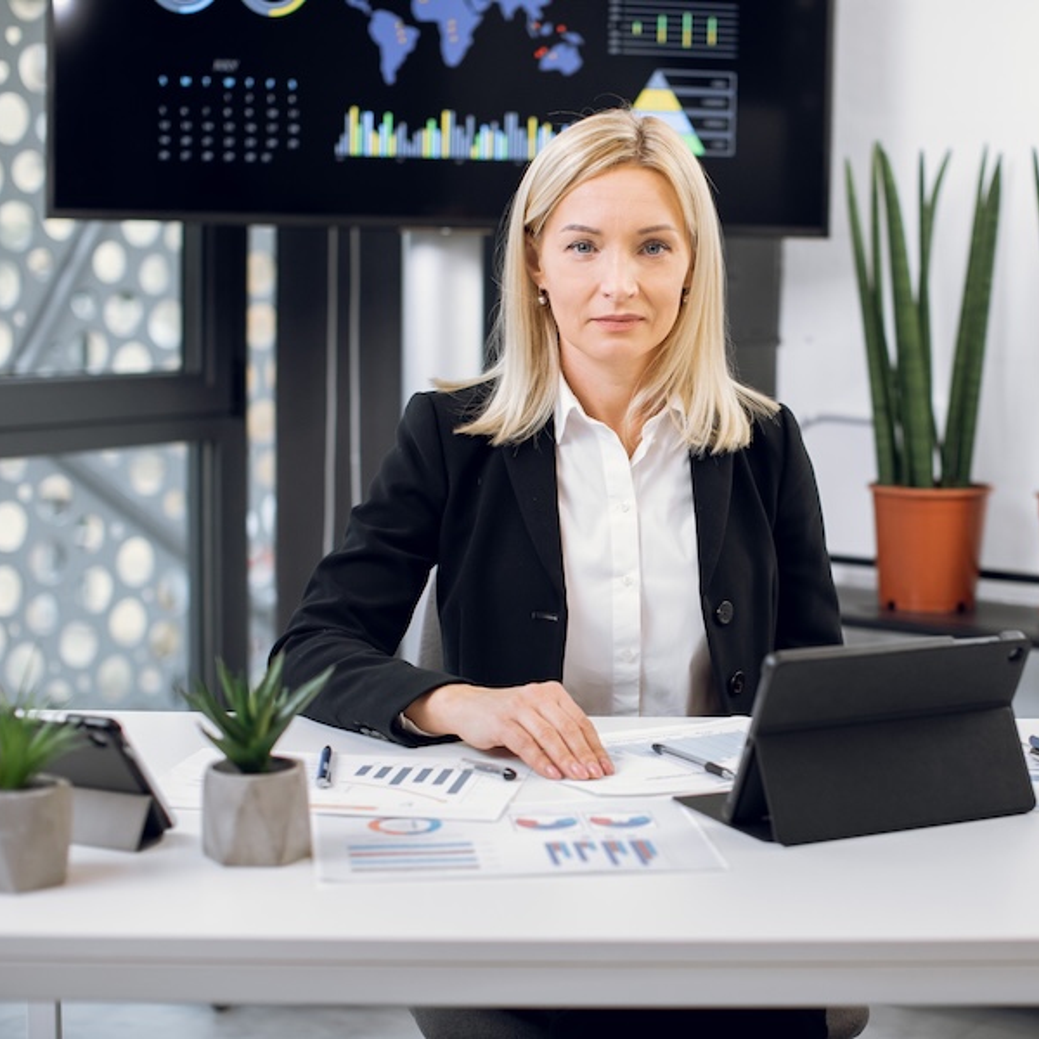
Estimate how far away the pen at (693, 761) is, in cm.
166.9
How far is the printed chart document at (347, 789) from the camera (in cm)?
157.8
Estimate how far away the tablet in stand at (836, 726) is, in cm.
148.9
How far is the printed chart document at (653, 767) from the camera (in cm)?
170.9
